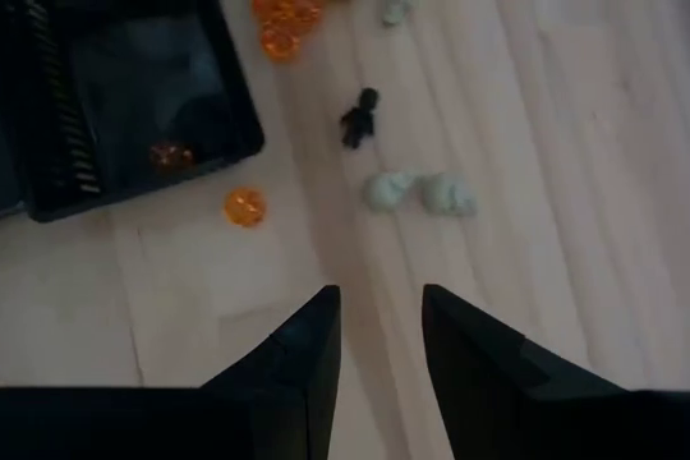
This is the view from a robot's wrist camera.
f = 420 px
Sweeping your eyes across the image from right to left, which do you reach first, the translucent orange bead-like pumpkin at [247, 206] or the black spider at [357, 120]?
the black spider

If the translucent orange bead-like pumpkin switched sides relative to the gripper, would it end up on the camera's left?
no

